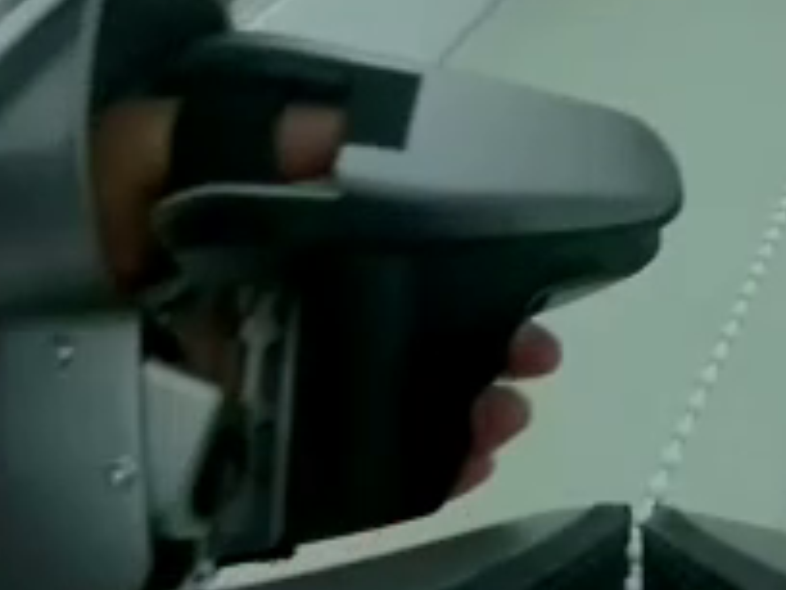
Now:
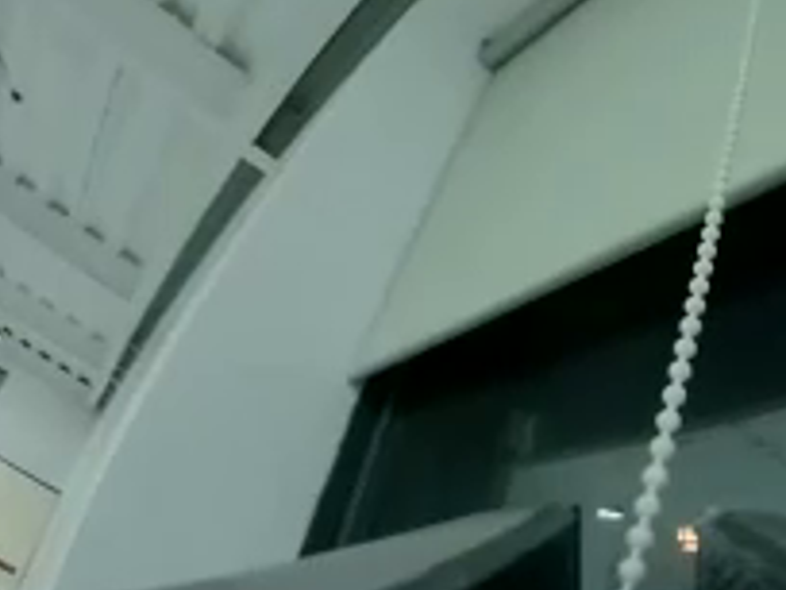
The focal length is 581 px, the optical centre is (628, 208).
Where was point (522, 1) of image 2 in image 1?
out of view
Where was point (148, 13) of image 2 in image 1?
out of view
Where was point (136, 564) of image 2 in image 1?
hidden
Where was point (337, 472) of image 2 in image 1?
hidden
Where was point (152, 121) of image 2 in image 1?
out of view
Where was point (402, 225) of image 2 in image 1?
[458, 24]
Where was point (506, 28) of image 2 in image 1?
out of view
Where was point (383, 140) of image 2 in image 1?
out of view
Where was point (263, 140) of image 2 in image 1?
out of view
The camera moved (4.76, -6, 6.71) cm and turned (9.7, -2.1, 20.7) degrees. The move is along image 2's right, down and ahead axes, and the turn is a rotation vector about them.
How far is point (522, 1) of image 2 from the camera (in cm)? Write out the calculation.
In image 1: out of view, so can't triangulate
Depth ≈ 115.2 cm
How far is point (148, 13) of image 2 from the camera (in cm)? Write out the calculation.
In image 1: out of view, so can't triangulate
Depth ≈ 146.8 cm
